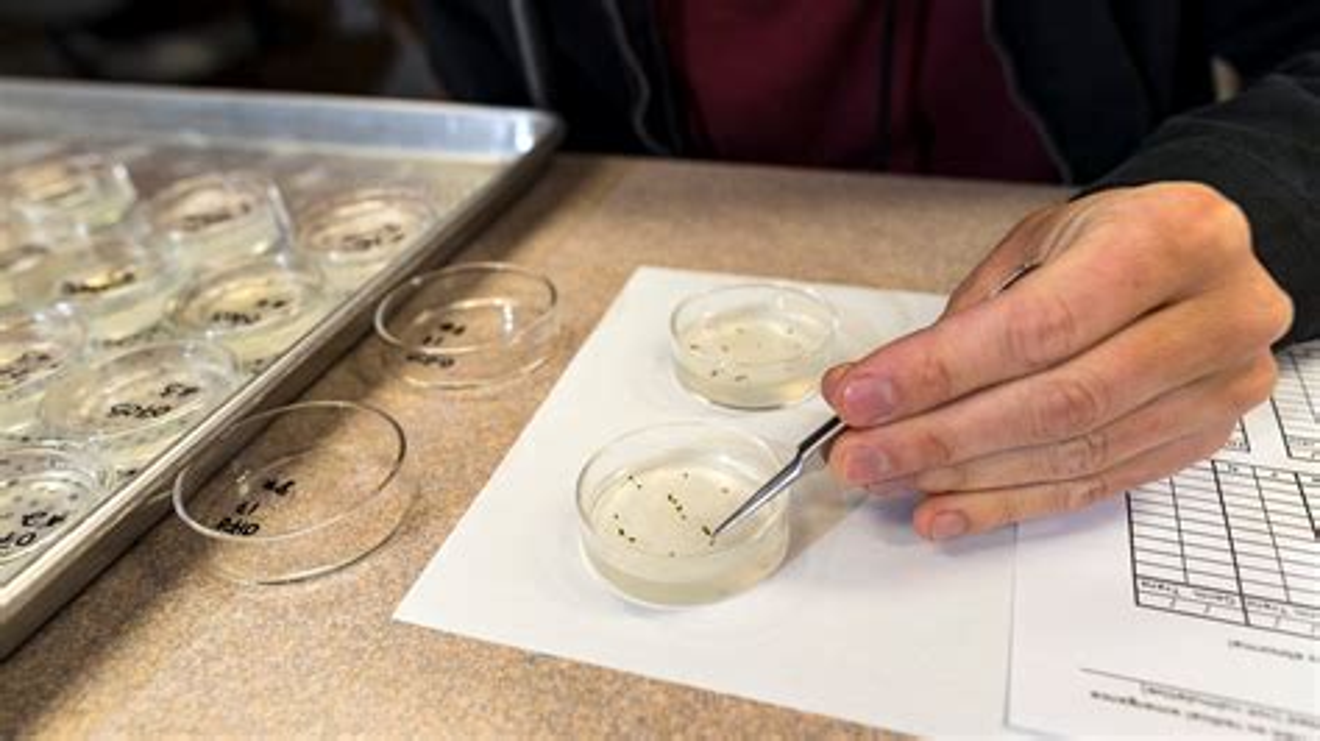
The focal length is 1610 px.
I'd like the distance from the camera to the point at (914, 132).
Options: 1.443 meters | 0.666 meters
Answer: 0.666 meters
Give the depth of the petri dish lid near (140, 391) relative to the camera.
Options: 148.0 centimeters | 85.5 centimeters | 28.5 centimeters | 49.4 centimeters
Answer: 49.4 centimeters
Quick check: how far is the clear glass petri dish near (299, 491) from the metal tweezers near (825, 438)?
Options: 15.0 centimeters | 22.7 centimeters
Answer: 15.0 centimeters
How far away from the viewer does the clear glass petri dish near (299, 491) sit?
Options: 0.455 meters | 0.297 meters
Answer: 0.455 meters
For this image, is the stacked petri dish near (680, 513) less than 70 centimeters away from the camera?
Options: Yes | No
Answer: Yes
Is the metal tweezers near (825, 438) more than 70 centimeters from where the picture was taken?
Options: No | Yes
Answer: No
